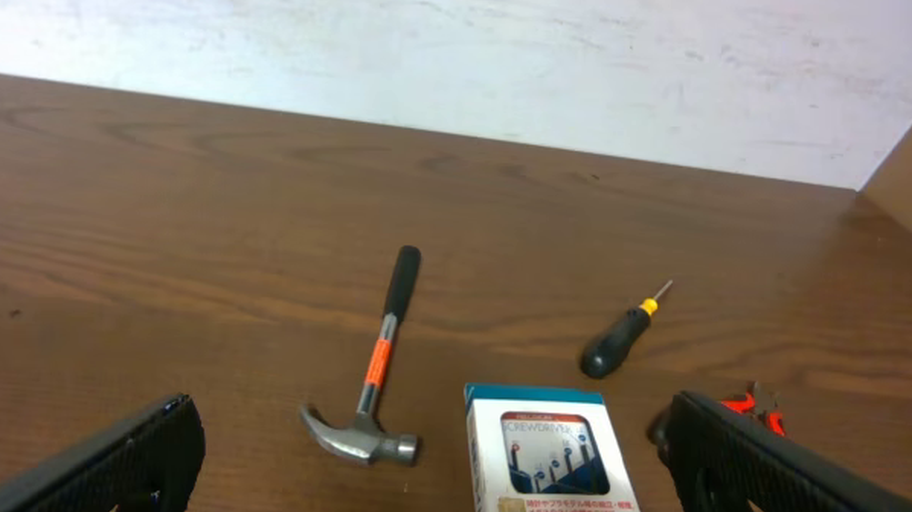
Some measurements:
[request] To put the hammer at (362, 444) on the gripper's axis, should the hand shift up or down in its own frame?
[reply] Down.
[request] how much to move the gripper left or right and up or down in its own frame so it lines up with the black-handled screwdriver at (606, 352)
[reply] Right by 11.6 cm, then down by 11.9 cm.
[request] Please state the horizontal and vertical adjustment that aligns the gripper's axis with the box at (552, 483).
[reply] Right by 6.1 cm, then down by 12.9 cm.
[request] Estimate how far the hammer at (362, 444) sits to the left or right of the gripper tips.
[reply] Left by 3.2 cm.
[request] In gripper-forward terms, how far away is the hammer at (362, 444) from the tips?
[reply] 11.8 cm.
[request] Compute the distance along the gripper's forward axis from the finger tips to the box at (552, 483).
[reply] 9.8 cm.
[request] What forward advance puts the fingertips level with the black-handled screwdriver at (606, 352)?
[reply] 19.1 cm.
